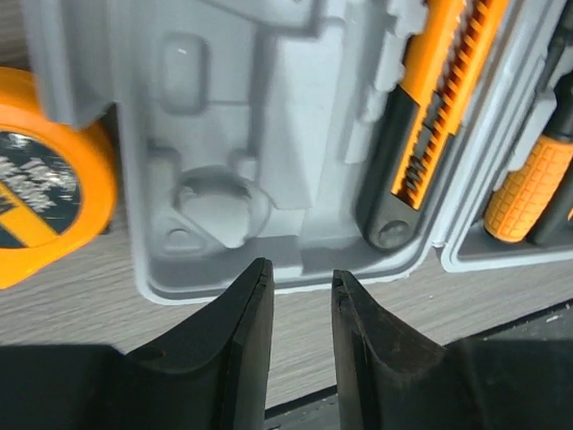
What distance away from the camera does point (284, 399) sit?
0.28 m

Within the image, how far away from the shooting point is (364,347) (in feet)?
0.25

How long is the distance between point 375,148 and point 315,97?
0.04m

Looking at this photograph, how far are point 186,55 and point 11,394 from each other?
0.377 feet

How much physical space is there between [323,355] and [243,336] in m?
0.19

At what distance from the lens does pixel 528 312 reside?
30.4 cm

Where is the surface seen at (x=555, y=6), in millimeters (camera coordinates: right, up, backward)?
(86, 67, -139)

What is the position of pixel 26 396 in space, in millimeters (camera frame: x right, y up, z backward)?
(-19, -13, -33)

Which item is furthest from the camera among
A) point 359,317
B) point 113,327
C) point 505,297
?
point 505,297

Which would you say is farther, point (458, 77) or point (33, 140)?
point (458, 77)

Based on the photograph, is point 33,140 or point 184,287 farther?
point 184,287

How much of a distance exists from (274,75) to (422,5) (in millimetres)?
50

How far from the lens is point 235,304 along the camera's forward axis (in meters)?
0.10

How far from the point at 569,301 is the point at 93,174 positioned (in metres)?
0.33

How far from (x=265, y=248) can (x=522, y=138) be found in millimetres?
113

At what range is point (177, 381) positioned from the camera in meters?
0.04

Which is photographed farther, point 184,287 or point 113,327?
point 113,327

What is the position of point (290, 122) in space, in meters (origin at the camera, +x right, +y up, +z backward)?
(0.002, 0.030, -0.146)

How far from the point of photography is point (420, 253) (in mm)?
195

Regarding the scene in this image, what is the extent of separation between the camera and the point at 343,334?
0.09 metres

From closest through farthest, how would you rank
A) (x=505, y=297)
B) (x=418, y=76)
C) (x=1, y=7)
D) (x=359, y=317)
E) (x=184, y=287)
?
(x=359, y=317), (x=1, y=7), (x=418, y=76), (x=184, y=287), (x=505, y=297)

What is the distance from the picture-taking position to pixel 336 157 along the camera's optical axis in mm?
170

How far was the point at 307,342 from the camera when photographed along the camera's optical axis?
0.821ft
